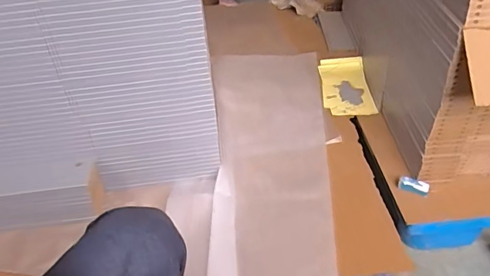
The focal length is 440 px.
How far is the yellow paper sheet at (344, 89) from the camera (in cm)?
127.7
